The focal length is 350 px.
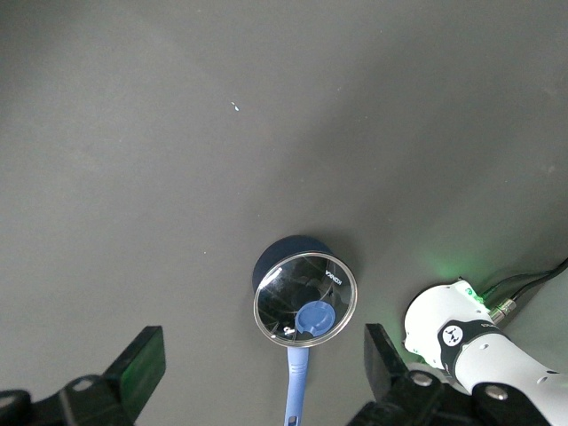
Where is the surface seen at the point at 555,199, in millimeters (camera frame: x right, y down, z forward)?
(544, -35, 691)

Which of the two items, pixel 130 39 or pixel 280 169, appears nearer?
pixel 130 39

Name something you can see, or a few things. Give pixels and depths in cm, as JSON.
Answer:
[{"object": "blue saucepan", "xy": [304, 296], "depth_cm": 53.3}]

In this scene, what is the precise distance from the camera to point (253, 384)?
682 mm

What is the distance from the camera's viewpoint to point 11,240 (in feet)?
1.681

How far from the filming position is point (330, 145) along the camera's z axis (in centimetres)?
56.6

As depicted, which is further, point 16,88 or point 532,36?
point 532,36

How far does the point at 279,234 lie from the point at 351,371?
13.86 inches

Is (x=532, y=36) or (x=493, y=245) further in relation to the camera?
(x=493, y=245)

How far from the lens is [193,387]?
65.6 centimetres

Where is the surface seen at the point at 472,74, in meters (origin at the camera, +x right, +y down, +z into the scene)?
(0.314, -0.240, 0.577)

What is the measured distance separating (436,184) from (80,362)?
0.707 m

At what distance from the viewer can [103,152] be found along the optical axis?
501mm

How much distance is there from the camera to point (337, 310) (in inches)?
21.52

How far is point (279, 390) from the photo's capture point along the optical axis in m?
0.700

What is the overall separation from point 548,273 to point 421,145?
17.56 inches

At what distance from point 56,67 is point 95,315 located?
384 mm

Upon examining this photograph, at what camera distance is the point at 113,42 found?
462 millimetres
